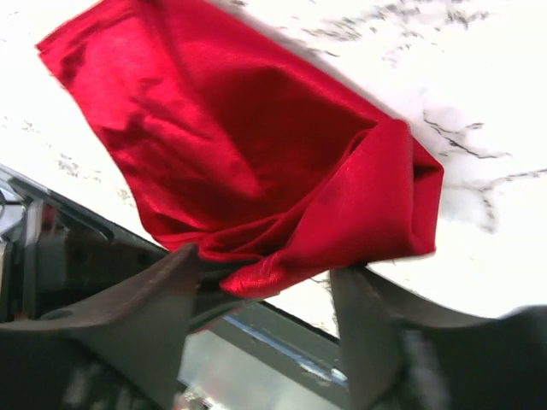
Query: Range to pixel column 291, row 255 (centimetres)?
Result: About 14.6cm
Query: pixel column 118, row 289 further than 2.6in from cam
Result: Yes
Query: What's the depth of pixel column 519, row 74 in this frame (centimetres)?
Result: About 10.3cm
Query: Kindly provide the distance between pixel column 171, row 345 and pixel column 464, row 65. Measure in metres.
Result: About 0.134m
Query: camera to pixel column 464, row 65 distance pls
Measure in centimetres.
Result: About 10.9cm
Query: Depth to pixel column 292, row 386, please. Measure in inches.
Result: About 15.3in
